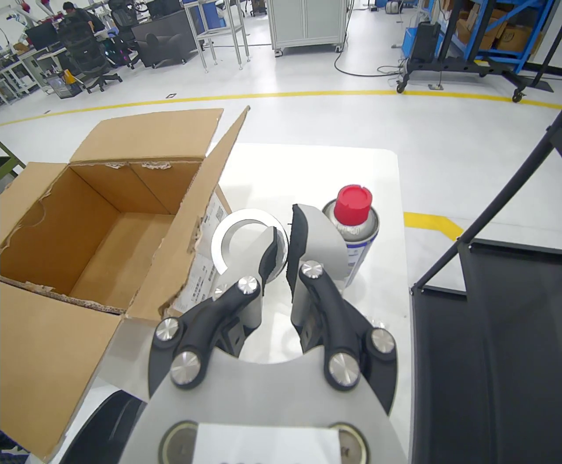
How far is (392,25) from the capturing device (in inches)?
111.52

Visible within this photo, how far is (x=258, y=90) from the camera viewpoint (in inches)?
86.86

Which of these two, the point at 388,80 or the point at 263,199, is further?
the point at 388,80

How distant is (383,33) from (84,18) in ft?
14.714

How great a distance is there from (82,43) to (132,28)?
0.811 meters

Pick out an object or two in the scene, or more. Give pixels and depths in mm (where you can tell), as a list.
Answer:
- can (353, 228): 208 mm
- box (88, 228): 429 mm
- silver tape roll (233, 238)

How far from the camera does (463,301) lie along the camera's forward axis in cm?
72.7

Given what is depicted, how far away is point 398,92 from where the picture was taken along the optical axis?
1.740m

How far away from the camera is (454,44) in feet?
6.049

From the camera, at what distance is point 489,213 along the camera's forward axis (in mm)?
429

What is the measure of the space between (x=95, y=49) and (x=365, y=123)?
4.490 meters

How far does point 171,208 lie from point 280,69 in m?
2.706

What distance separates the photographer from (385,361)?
6.3cm

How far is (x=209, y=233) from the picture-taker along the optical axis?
1.117 feet

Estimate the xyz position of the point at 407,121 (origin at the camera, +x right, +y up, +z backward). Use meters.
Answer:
(1.005, 0.768, -1.504)

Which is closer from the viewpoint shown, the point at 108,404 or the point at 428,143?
the point at 108,404

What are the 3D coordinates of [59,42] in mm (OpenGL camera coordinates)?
(-3445, 2937, -2953)

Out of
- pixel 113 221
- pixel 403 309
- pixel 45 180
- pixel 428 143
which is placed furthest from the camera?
pixel 428 143
